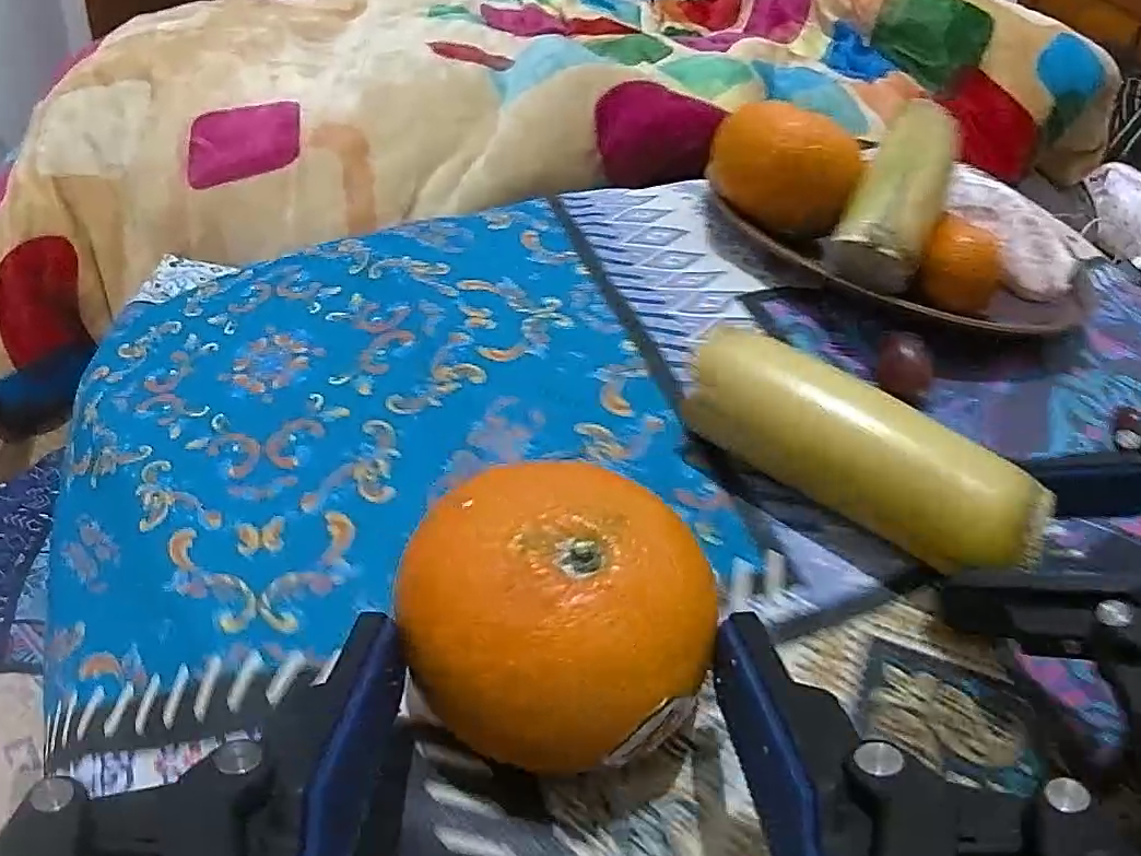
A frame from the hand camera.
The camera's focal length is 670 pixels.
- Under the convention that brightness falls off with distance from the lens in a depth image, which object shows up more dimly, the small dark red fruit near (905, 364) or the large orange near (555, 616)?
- the small dark red fruit
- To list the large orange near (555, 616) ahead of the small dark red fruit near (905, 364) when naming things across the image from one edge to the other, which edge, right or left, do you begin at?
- left
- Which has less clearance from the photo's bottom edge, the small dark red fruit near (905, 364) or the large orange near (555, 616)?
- the large orange
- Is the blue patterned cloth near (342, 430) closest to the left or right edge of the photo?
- left
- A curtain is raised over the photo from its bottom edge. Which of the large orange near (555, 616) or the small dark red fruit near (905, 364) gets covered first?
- the large orange
